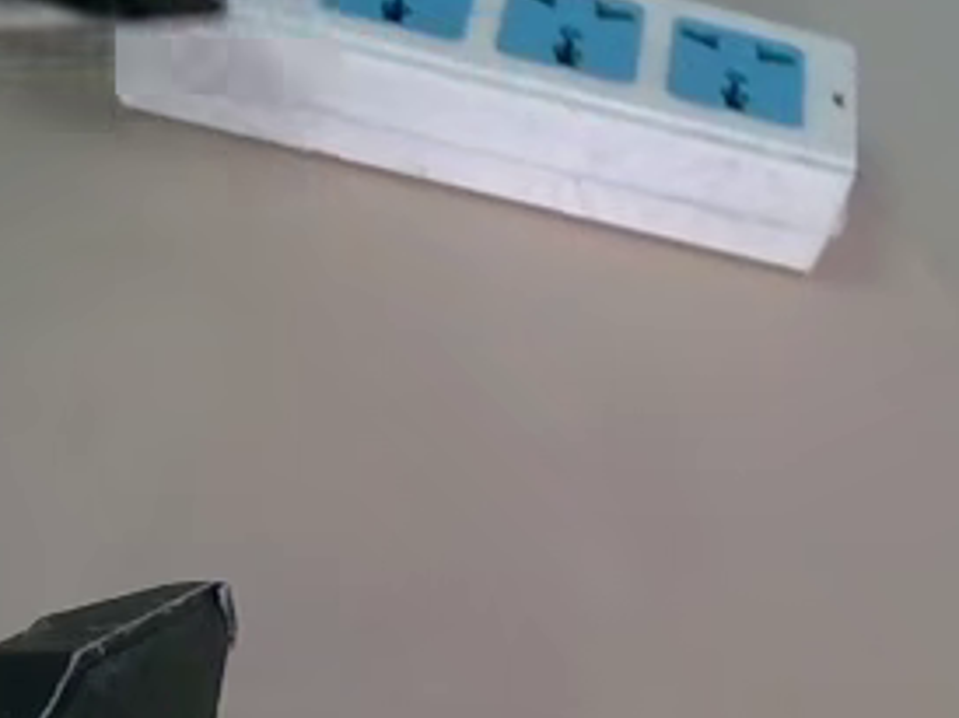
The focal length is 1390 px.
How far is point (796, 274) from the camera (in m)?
0.35
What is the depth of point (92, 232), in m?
0.30
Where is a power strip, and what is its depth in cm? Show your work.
Location: (390, 47)
Edge pixels: (231, 6), (857, 170)
Size in pixels = √((857 - 231)² + (170 - 6)²) = 647 px
True size ≈ 15.1 cm
Depth = focal length · true size / size in pixels = 1390 · 15.1 / 647 = 32.4 cm
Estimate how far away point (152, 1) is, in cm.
30.1
